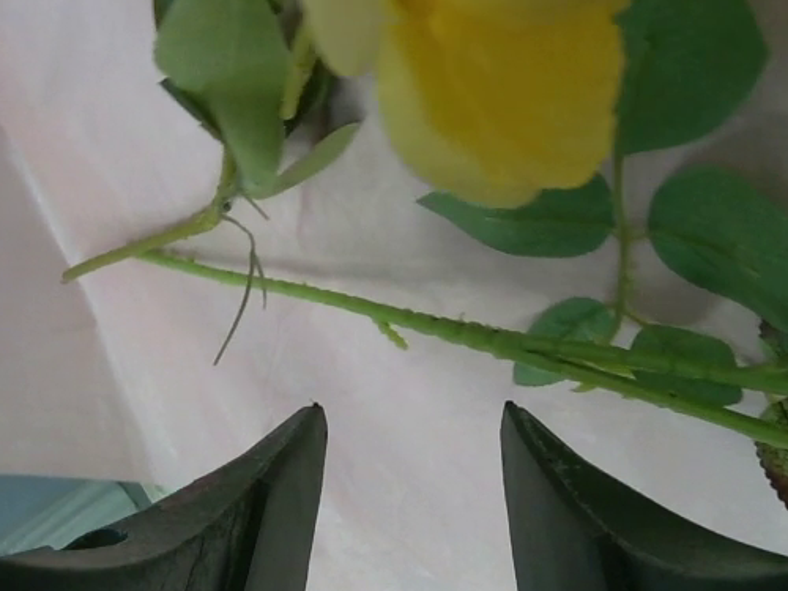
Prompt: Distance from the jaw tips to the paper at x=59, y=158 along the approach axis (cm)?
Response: 16.4

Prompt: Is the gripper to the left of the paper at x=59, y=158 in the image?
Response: No

